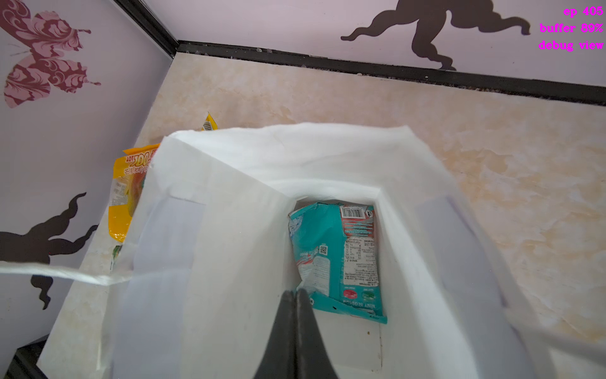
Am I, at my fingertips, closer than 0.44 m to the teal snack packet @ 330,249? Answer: yes
